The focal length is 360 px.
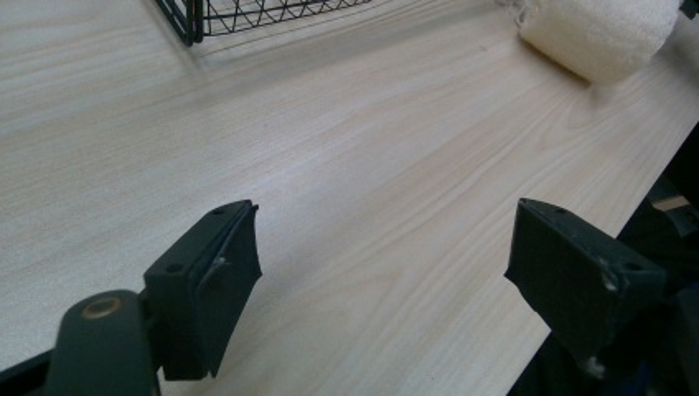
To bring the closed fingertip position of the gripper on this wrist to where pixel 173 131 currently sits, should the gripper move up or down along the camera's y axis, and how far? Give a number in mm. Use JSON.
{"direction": "up", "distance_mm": 36}

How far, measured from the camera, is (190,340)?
2.61 inches

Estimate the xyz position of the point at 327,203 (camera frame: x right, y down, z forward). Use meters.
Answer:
(-0.010, 0.002, 0.163)

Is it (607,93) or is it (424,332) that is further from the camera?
(607,93)

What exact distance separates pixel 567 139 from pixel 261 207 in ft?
0.70

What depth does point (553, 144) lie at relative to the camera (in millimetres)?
237

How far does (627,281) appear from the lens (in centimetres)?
6.4

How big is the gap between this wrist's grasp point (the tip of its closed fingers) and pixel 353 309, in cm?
5.3

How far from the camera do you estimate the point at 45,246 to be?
0.395 ft

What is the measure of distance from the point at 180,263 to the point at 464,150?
174 millimetres

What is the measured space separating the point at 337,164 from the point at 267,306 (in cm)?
7.2

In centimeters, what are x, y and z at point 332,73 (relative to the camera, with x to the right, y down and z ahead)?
(-1.0, -6.8, 19.4)

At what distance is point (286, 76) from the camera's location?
0.18 m

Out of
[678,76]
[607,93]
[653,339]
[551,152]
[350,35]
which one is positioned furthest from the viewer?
[678,76]

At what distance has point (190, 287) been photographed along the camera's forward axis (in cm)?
6.4

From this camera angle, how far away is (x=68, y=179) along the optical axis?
0.13m

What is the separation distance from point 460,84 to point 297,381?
19.2 centimetres

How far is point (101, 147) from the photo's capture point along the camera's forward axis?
139mm

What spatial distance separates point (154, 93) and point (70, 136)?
3.6 centimetres

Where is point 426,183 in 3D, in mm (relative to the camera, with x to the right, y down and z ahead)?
(40, -7, 187)

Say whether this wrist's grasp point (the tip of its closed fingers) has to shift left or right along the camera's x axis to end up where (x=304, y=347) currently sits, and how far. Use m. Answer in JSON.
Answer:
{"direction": "left", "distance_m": 0.027}

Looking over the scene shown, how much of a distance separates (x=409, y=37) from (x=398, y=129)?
0.07 meters

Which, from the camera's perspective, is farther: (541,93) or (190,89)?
(541,93)

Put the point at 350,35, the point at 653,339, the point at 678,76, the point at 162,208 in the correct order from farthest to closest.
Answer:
the point at 678,76 > the point at 350,35 > the point at 162,208 > the point at 653,339

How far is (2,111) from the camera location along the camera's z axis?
13.1 centimetres

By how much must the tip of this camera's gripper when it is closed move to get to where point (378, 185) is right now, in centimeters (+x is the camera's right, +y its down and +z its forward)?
(0.4, -1.4, 6.3)

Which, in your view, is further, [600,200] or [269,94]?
[600,200]
